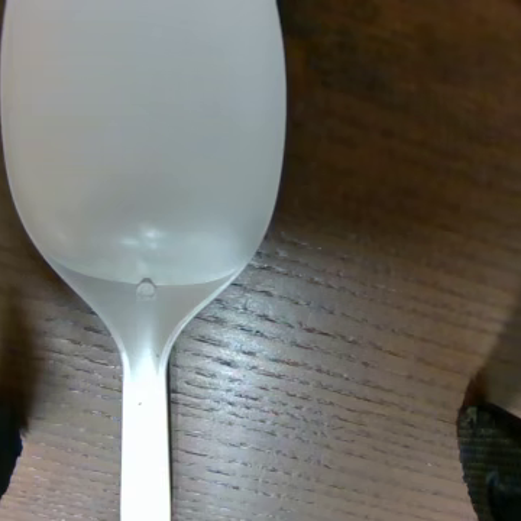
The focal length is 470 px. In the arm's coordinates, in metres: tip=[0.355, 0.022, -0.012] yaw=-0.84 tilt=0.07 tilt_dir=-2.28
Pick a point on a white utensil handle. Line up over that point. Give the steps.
White utensil handle: at (143, 489)
Going straight down, the gripper lands at: (227, 421)
Offset right in the picture ≈ -0.019 m
Offset up in the picture ≈ -0.022 m
Picture right, in the arm's axes = (cos(yaw), sin(yaw)) = (cos(-0.84), sin(-0.84)) = (0.667, -0.745)
Picture up, in the arm's axes = (-sin(yaw), cos(yaw)) = (0.745, 0.667)
Move = offset right × picture right + offset up × picture up = -0.019 × (0.667, -0.745) + (-0.022) × (0.745, 0.667) = (-0.029, -0.001) m
New position = tip + move = (0.355, 0.022) + (-0.029, -0.001) = (0.326, 0.021) m
Length of the move = √((-0.029)² + (-0.001)²) = 0.029 m
Lined up already (within 0.02 m)? 0.029 ≥ 0.02, so no
